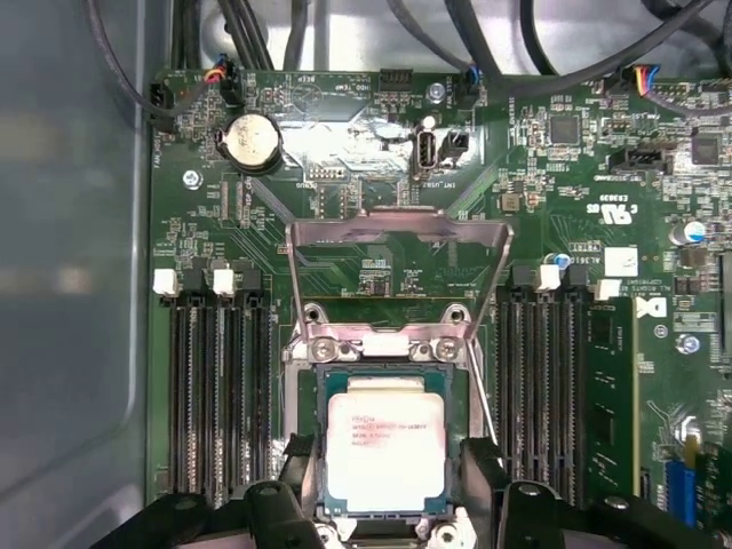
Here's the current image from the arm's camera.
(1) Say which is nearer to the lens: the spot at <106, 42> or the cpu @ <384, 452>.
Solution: the spot at <106, 42>
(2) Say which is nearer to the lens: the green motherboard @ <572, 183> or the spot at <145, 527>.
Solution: the spot at <145, 527>
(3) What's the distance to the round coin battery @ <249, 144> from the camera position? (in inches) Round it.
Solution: 7 inches
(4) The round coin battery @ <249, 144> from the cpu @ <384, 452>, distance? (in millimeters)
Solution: 127 millimeters
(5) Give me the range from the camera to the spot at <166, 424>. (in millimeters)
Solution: 172 millimeters
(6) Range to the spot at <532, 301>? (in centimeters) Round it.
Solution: 17 centimeters
